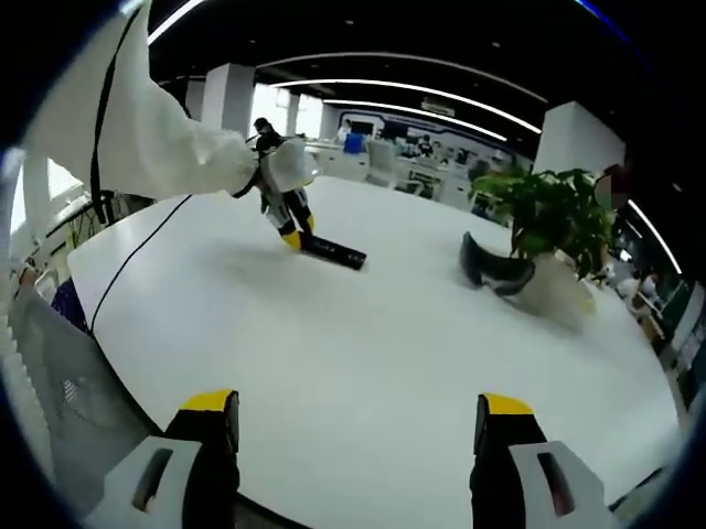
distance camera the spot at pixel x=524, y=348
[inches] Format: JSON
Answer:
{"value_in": 11.8}
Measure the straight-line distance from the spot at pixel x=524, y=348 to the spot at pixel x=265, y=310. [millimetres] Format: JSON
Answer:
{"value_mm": 405}
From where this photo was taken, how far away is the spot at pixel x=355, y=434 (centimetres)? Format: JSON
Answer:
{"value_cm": 18.2}
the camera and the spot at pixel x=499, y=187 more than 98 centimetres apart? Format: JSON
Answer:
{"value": false}
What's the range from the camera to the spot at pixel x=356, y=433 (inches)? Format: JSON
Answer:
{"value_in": 7.2}
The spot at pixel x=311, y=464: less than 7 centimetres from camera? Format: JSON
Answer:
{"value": false}
